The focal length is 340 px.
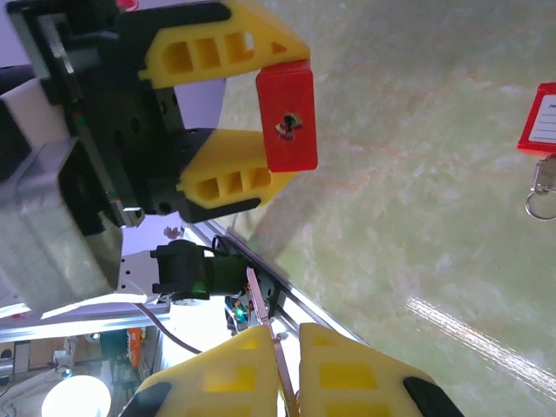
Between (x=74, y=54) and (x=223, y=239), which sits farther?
(x=223, y=239)

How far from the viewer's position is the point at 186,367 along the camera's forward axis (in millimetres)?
69

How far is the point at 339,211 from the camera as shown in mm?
393

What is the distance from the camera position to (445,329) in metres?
0.281

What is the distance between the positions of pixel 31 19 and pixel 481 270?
30.4cm

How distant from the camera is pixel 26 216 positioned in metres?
0.088

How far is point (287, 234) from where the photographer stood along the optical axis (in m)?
0.469

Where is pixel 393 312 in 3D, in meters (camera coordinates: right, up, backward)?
(0.108, -0.099, -0.324)

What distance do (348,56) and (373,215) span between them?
0.193 metres

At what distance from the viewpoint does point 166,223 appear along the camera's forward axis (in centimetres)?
79.7

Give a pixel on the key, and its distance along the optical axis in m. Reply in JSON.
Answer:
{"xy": [543, 175], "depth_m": 0.224}

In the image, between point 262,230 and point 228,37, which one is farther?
point 262,230

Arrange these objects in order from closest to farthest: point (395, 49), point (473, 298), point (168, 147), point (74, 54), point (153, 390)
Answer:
1. point (153, 390)
2. point (74, 54)
3. point (168, 147)
4. point (473, 298)
5. point (395, 49)

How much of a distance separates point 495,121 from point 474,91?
33 millimetres

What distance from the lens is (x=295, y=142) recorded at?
13.0cm

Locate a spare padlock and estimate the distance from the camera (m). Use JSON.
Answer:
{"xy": [543, 122], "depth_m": 0.219}

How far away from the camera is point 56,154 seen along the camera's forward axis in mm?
111

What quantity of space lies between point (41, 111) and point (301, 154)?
0.093m

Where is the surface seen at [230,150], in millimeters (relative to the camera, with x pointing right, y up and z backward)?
(-24, 28, -160)
